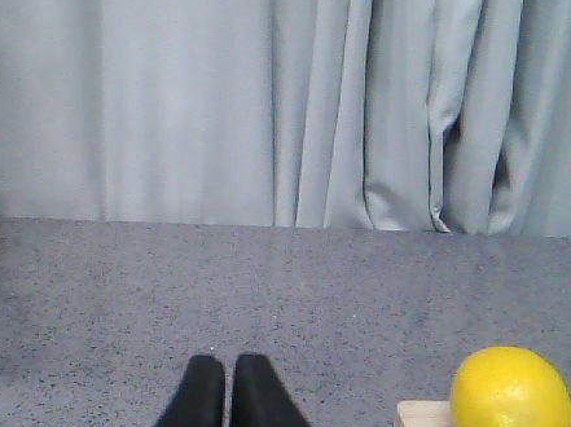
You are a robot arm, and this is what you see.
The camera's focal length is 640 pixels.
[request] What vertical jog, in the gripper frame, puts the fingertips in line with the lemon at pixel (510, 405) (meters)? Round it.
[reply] Shift 0.15 meters down.
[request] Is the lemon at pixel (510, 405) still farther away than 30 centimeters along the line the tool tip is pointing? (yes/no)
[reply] No
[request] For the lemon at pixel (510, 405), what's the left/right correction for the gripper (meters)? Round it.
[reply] 0.16 meters right, roughly.
